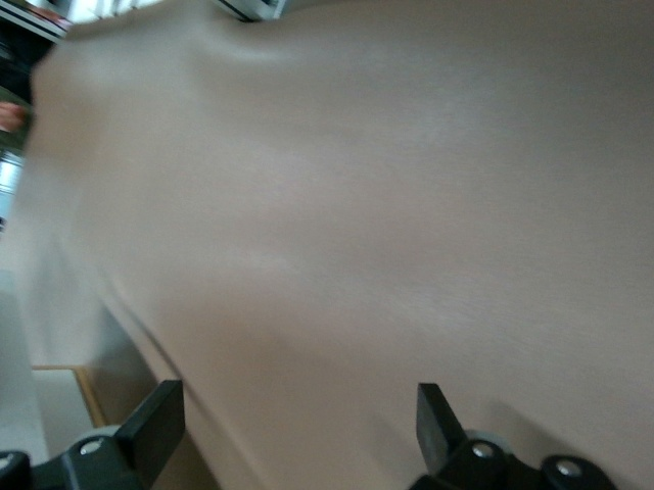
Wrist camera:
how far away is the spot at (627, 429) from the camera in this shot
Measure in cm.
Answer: 14.6 cm.
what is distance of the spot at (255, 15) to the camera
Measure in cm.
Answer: 39.5 cm.
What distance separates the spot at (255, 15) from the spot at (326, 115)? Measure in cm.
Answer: 18.3 cm.
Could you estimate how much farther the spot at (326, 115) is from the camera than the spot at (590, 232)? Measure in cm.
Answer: 12.8 cm.
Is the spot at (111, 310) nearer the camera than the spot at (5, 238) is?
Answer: Yes.
